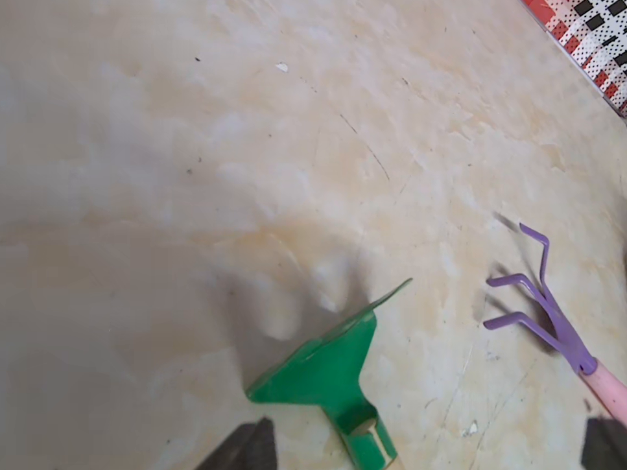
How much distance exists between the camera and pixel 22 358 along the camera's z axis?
6.64 inches

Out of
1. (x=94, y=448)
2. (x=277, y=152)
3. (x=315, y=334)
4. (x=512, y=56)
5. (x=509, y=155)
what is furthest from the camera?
(x=512, y=56)

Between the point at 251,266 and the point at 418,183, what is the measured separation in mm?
128

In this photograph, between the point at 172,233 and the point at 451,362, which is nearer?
the point at 172,233

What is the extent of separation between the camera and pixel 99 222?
0.190m

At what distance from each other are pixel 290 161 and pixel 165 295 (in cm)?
8.7

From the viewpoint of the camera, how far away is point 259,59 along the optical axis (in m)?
0.249

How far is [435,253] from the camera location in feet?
0.897

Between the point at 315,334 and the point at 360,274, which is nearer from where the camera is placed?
the point at 315,334

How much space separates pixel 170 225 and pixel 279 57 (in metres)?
0.113

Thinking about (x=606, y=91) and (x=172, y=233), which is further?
(x=606, y=91)

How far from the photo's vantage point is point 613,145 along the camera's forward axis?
0.503 m

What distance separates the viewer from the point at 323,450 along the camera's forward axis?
0.666 feet

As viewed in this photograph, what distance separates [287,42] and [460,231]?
160 mm

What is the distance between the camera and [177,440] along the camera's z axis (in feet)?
0.593

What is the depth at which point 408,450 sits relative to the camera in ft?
0.731

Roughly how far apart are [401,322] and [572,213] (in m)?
0.255

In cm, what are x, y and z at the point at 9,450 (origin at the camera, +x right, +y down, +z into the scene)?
(-8.5, 5.8, 16.1)

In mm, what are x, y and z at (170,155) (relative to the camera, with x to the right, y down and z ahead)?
(-59, -33, 210)

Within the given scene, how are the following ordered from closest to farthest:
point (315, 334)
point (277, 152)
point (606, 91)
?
point (315, 334) < point (277, 152) < point (606, 91)

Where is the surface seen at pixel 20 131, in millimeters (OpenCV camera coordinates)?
(-101, -36, 187)

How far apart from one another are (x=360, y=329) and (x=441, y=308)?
0.216 feet

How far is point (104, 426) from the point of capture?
173 mm
